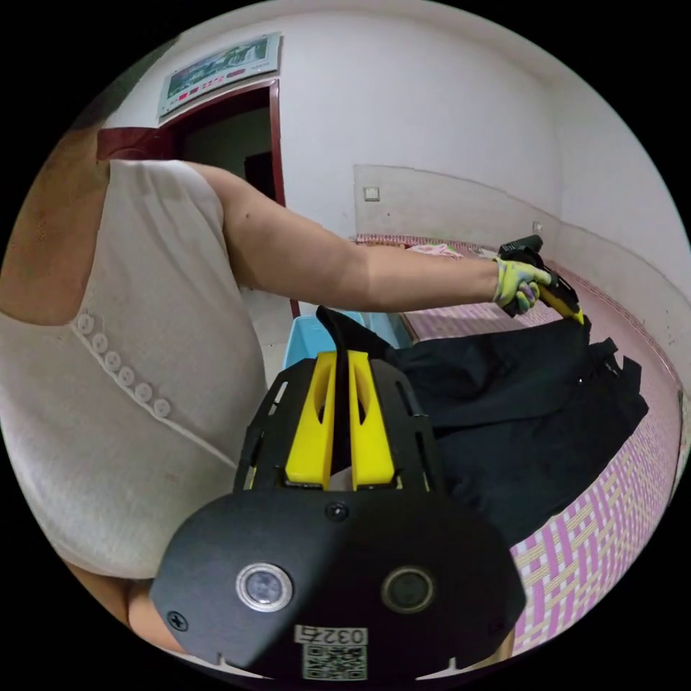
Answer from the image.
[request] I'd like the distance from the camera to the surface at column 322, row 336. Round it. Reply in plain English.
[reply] 4 ft.
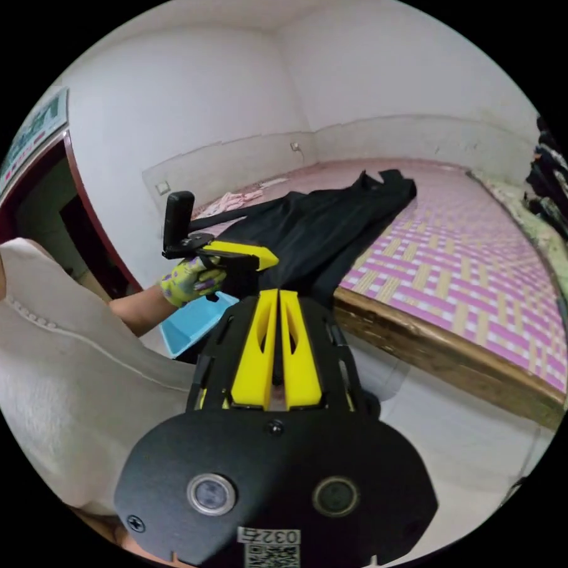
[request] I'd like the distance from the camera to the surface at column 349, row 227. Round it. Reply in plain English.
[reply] 1 ft.
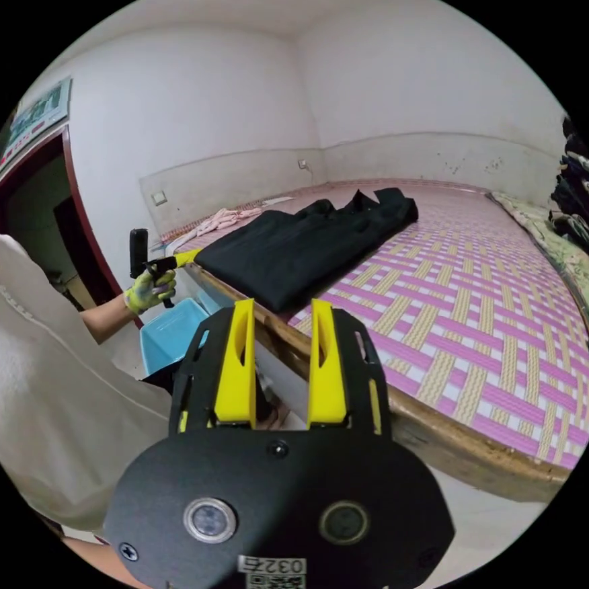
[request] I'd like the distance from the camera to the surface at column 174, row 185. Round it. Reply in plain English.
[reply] 4 ft.
